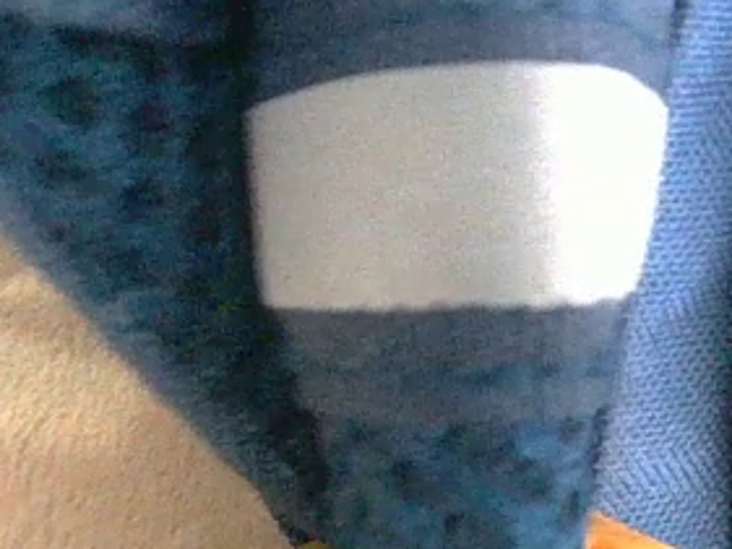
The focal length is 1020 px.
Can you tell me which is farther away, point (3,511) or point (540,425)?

point (3,511)

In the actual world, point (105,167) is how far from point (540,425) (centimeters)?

approx. 2.9 centimetres

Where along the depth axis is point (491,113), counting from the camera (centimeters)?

approx. 5.1 centimetres

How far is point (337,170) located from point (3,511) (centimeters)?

approx. 5.5 centimetres

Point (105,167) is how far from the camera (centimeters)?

approx. 6.0 centimetres

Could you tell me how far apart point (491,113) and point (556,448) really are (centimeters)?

approx. 1.8 centimetres

